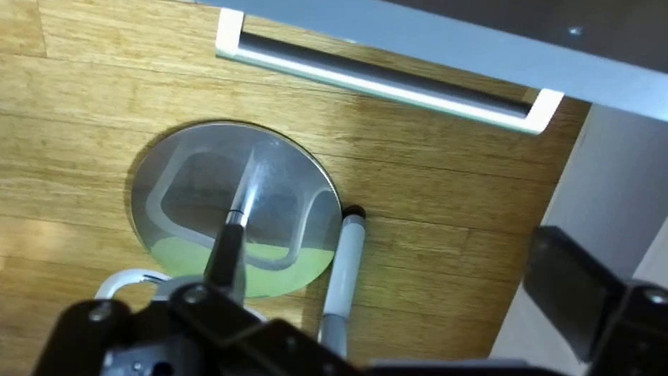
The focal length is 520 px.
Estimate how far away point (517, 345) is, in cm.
104.3
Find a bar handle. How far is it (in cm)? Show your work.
Position in the image: (385, 80)
Edge pixels: (218, 31), (552, 116)
Span in pixels = √((552 − 218)² + (116 − 31)²) = 345 px
Physical span ≈ 17.2 cm
Depth = focal length × physical span ÷ span in pixels = 520 × 17.2 ÷ 345 = 25.9 cm
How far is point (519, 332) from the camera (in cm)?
104.3
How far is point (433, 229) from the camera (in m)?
1.143
